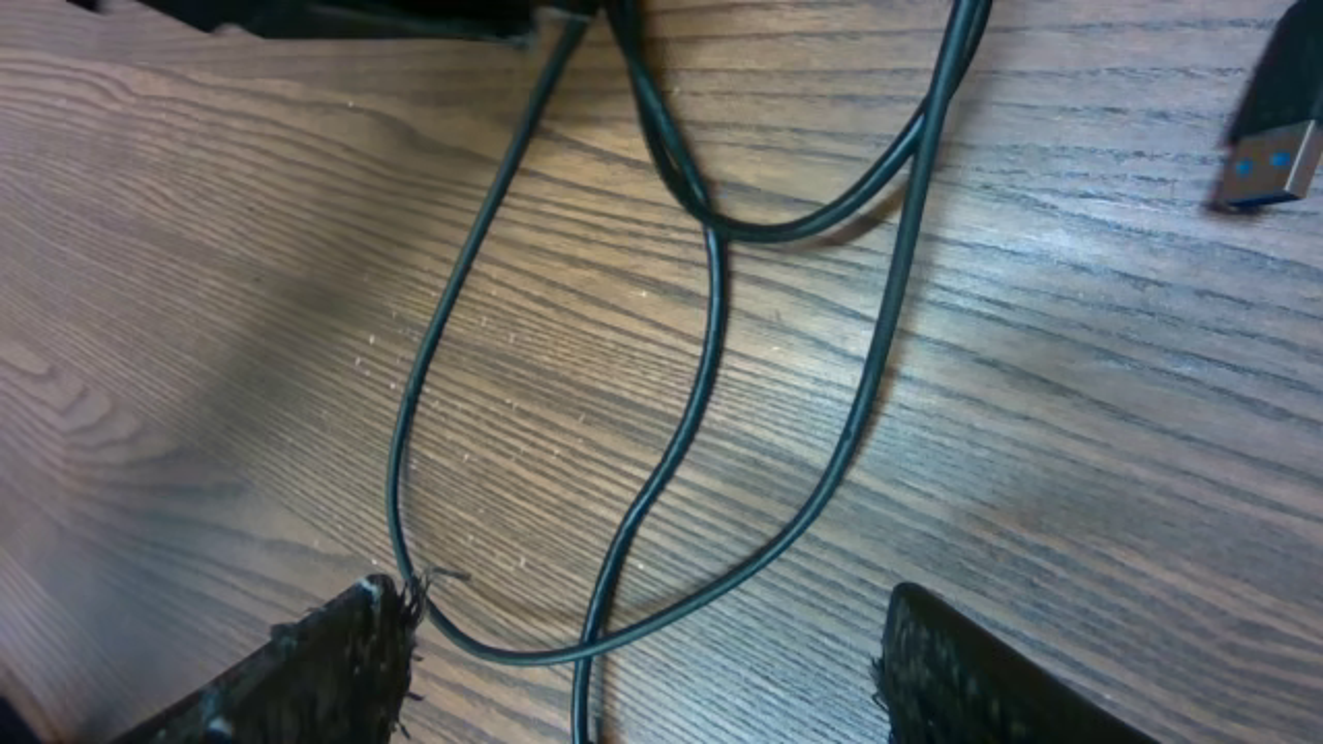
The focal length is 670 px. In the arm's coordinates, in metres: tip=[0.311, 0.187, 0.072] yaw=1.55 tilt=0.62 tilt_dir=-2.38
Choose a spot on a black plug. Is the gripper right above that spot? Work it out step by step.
Black plug: at (1274, 135)
Where the gripper would land: (799, 509)
Offset right in the picture ≈ 0.087 m
Offset up in the picture ≈ 0.078 m
Picture right, in the arm's axes = (cos(yaw), sin(yaw)) = (cos(1.55), sin(1.55)) = (0.021, 1.000)
Picture up, in the arm's axes = (-sin(yaw), cos(yaw)) = (-1.000, 0.021)
Move = offset right · picture right + offset up · picture up = 0.087 · (0.021, 1.000) + 0.078 · (-1.000, 0.021) = (-0.076, 0.089) m
Target = tip + move = (0.311, 0.187) + (-0.076, 0.089) = (0.235, 0.276) m
Length of the move = √((-0.076)² + 0.089²) = 0.117 m
Lined up (within 0.02 m)? 0.117 ≥ 0.02, so no
